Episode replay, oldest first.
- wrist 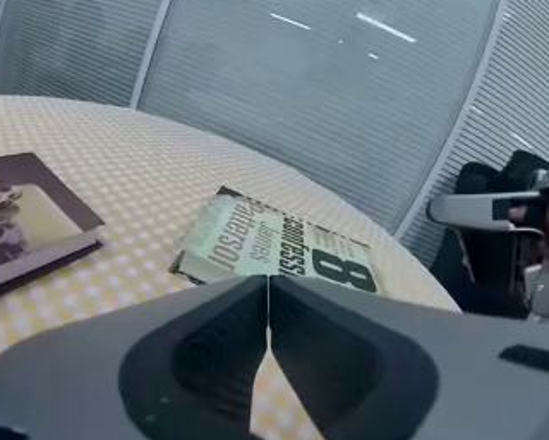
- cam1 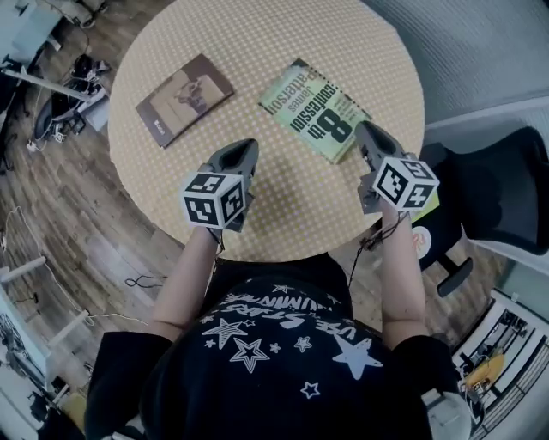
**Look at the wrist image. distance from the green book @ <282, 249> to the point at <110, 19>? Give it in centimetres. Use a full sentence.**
The distance separating the green book @ <282, 249> and the point at <110, 19> is roughly 105.7 cm.

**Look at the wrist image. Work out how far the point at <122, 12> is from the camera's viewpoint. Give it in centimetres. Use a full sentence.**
Measured from the camera, the point at <122, 12> is 66.3 cm away.

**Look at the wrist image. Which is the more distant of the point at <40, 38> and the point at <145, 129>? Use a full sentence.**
Comparing the point at <145, 129> and the point at <40, 38>, the more distant object is the point at <40, 38>.

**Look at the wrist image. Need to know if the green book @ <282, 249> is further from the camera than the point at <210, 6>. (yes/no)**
No

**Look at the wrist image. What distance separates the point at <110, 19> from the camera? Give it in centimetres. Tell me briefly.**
The point at <110, 19> sits 67.7 cm from the camera.

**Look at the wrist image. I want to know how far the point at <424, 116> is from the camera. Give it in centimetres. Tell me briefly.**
The depth of the point at <424, 116> is 73.9 cm.

